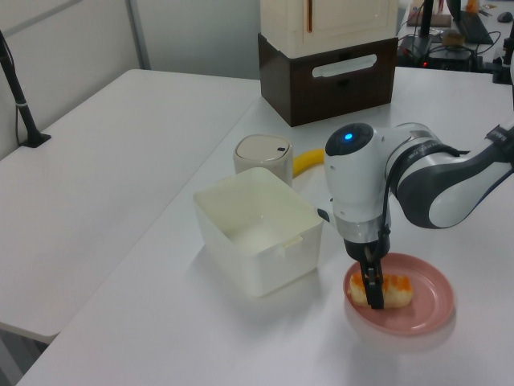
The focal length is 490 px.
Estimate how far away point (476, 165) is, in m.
0.620
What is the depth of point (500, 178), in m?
0.637
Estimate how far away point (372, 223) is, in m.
0.740
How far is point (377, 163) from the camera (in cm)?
68.5
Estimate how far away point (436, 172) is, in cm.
62.9
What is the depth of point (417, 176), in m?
0.643
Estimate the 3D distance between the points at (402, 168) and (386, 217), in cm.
10.8
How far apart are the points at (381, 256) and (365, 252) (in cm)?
3.1
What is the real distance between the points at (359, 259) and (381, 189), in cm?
14.9
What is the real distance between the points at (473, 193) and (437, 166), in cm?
5.6
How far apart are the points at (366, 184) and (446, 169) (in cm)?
10.9
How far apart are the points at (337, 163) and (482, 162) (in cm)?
18.3
